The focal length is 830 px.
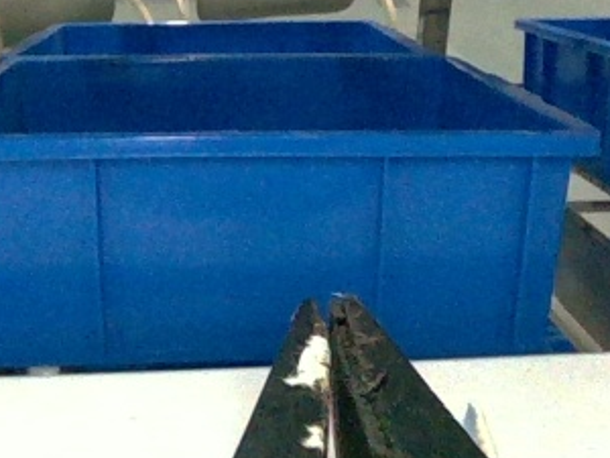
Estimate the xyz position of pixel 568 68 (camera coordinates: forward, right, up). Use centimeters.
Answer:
(103.0, 32.8, 20.3)

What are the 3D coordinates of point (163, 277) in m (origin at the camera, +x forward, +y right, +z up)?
(0.566, -0.097, -0.033)

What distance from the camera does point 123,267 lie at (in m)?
0.561

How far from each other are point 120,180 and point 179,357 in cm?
13.9

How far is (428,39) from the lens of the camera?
112.4 centimetres

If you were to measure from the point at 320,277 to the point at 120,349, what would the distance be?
0.150 metres

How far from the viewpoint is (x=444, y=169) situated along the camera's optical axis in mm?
552

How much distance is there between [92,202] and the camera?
535 mm

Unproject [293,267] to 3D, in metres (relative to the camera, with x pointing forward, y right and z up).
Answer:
(0.572, -0.008, -0.025)

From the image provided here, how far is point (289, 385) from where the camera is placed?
0.082 metres

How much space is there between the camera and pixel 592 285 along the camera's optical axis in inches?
27.64

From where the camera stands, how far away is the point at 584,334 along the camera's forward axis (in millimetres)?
710

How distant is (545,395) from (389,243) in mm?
143

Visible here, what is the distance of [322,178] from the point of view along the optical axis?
1.790ft

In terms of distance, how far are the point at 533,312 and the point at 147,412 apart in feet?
0.949

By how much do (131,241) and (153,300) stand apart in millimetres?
47

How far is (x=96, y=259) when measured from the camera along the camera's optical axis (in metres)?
0.554

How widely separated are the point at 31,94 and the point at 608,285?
0.573 m
